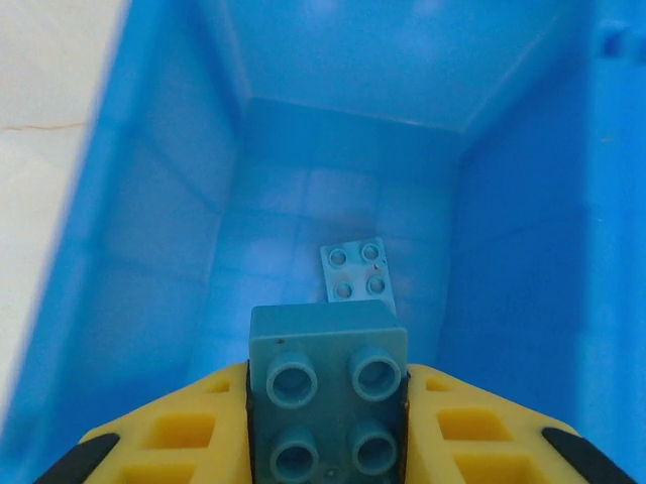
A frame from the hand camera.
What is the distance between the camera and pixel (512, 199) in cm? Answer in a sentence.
The photo places pixel (512, 199) at a depth of 15 centimetres.

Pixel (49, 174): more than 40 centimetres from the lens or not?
nope

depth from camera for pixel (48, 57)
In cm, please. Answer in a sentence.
From the lens, pixel (48, 57) is about 23 centimetres away.

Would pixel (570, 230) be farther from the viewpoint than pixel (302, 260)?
nope

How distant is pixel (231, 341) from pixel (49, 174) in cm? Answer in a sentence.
Taking depth into account, pixel (49, 174) and pixel (231, 341) are 14 centimetres apart.

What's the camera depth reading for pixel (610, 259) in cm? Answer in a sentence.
Pixel (610, 259) lies at roughly 11 centimetres from the camera.

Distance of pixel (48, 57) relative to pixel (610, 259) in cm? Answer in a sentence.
From pixel (610, 259) to pixel (48, 57) it is 29 centimetres.

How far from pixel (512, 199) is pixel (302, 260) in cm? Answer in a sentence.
In the real scene, pixel (302, 260) and pixel (512, 199) are separated by 11 centimetres, point to point.

